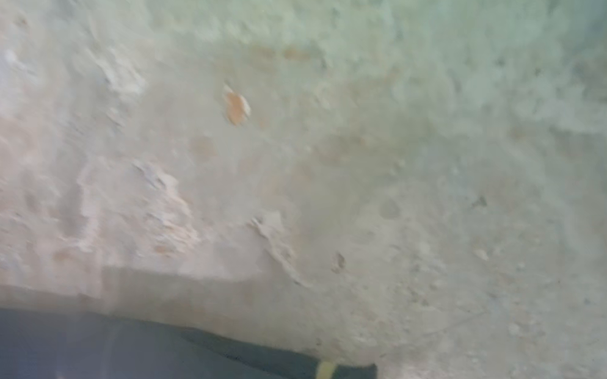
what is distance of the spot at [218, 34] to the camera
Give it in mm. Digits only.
129
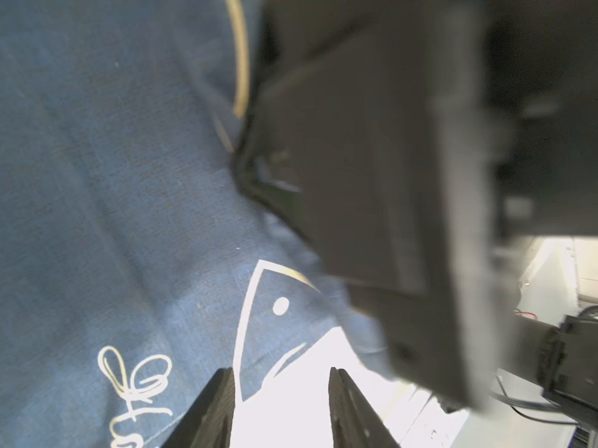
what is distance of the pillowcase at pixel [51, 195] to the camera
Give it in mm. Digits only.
110
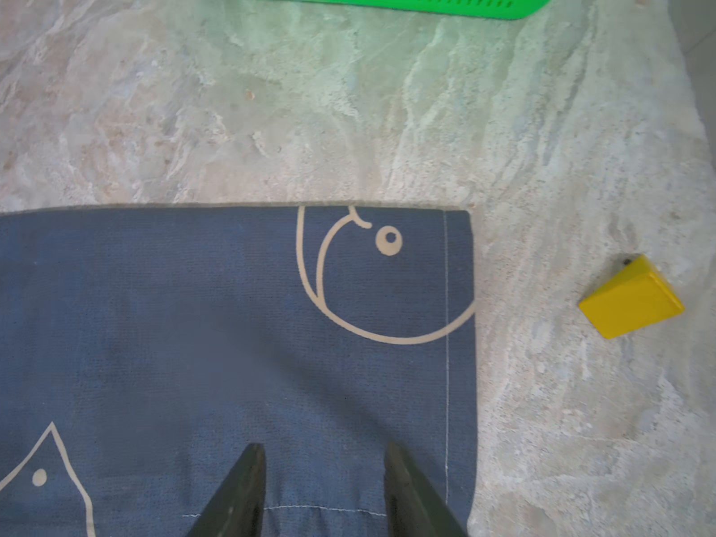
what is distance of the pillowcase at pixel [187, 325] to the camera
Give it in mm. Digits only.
219
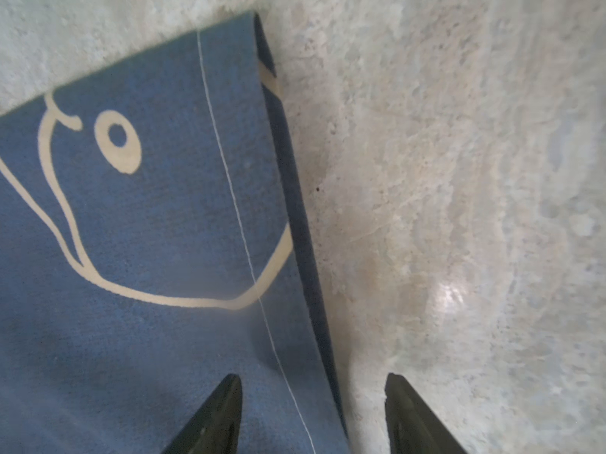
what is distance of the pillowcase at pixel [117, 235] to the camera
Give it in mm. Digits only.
111
